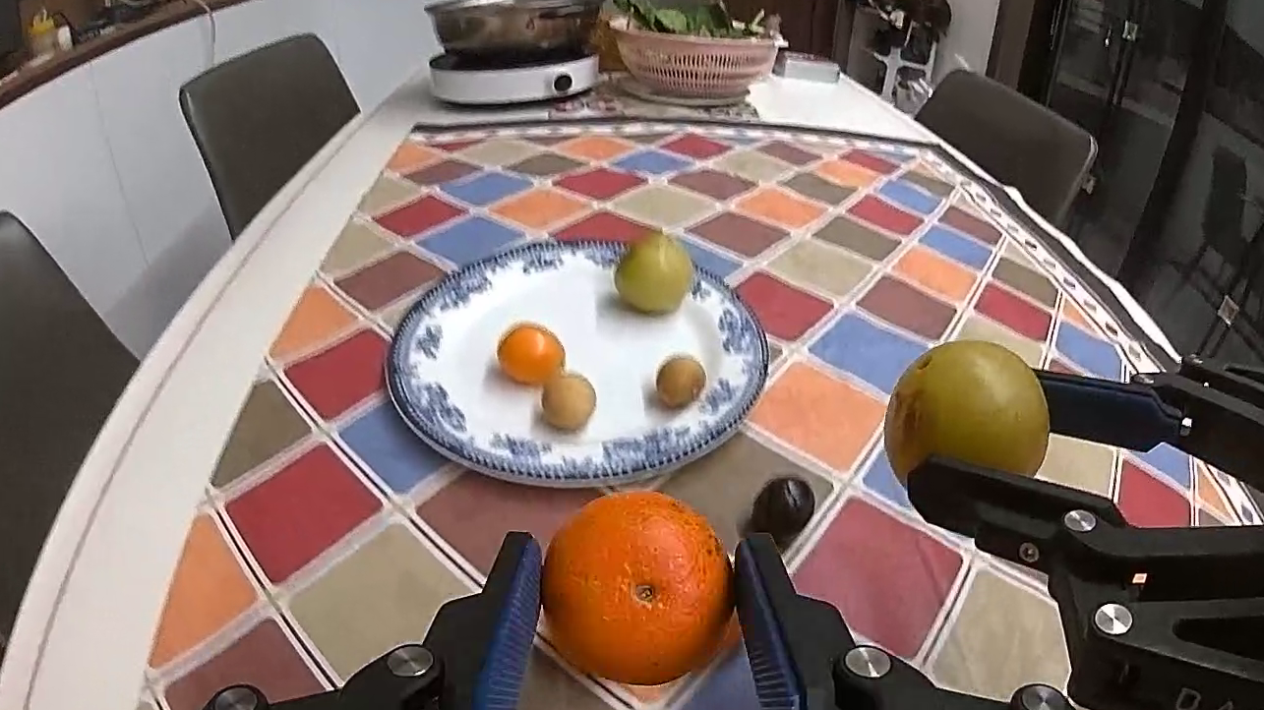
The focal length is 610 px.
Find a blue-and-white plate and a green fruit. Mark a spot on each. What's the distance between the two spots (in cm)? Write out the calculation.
Blue-and-white plate: at (450, 390), depth ≈ 31.4 cm
Green fruit: at (652, 275), depth ≈ 35.4 cm
Difference in the image plane ≈ 12.9 cm
Depth difference = 35.4 - 31.4 = 4.0 cm
Distance = √(difference in the image plane² + depth difference²) = √(12.9² + 4.0²) = 13.5 cm
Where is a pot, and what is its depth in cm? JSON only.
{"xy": [505, 27], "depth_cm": 66.7}
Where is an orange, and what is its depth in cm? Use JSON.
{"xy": [635, 577], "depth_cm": 11.1}
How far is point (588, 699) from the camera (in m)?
0.204
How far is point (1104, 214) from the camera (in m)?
1.287
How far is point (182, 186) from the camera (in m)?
0.884
